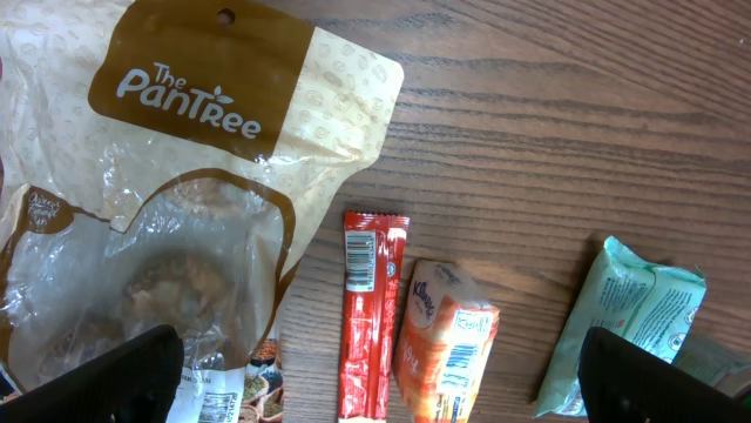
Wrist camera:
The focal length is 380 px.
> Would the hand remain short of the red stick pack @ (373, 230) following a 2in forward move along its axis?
Yes.
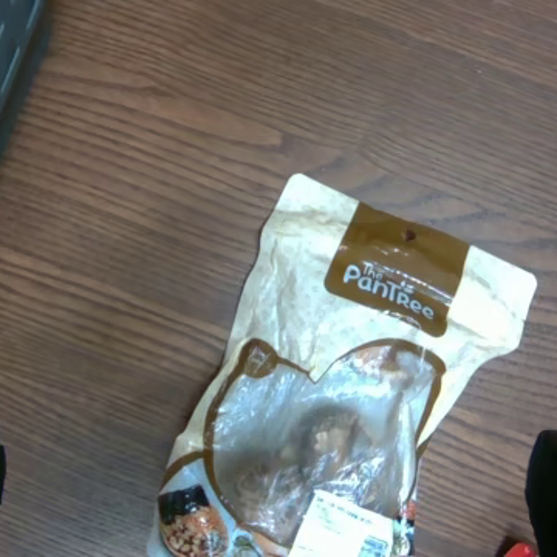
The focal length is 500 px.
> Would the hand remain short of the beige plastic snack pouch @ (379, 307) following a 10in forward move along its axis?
No.
